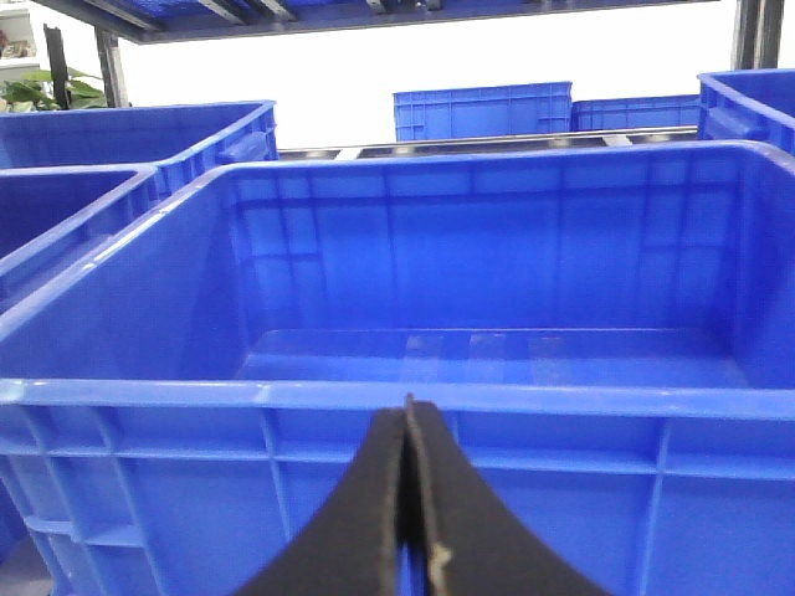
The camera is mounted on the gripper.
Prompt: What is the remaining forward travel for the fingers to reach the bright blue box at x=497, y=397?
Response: roughly 3.3 in

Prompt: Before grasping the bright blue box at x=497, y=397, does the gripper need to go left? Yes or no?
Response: no

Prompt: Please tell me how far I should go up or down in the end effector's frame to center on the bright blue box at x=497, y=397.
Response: down 1.5 in

